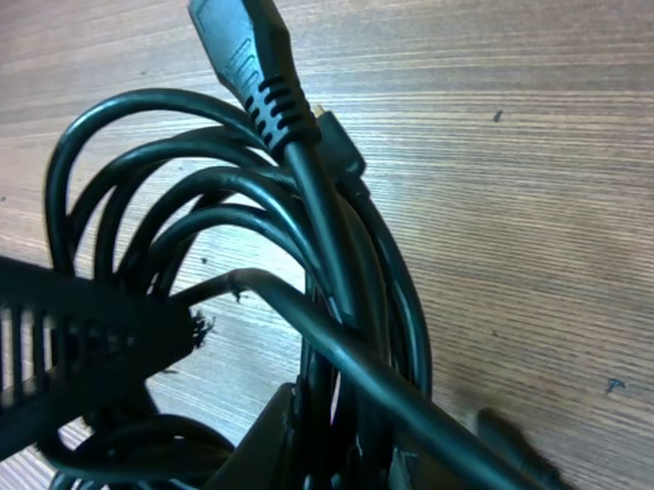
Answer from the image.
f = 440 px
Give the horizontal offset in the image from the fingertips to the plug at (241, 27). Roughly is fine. From here, 2 cm left.
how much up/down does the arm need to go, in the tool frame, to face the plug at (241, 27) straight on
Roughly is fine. Jog 7 cm up.
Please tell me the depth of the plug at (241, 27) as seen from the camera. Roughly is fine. 10 cm from the camera.
